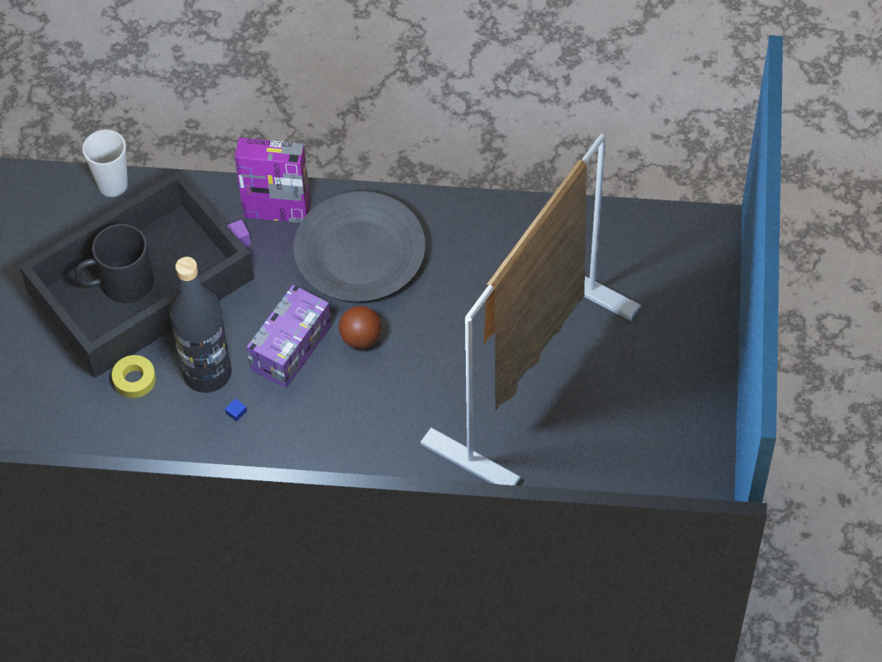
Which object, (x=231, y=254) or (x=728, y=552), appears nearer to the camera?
(x=728, y=552)

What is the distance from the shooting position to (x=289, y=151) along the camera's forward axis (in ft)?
12.057

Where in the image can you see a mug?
[120,264]

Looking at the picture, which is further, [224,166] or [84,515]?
[224,166]

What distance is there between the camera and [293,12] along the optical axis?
5.117m

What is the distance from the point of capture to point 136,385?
142.92 inches

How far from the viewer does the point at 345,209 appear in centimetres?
380.2

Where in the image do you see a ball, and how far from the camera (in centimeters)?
(360,327), 362.8 centimeters

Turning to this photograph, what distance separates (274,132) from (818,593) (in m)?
1.497

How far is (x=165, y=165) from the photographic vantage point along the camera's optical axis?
491.0 centimetres

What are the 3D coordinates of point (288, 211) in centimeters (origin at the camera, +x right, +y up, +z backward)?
(-24.4, 19.1, -378.1)

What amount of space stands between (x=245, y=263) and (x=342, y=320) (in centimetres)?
18.6

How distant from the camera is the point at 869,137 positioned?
4.918m

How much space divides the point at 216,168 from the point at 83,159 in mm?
280

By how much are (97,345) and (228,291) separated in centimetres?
24.3

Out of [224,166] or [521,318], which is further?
[224,166]

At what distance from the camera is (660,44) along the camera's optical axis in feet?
16.584

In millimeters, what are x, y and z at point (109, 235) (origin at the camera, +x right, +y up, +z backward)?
(-519, 150, -3699)

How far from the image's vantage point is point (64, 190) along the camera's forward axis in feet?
12.621
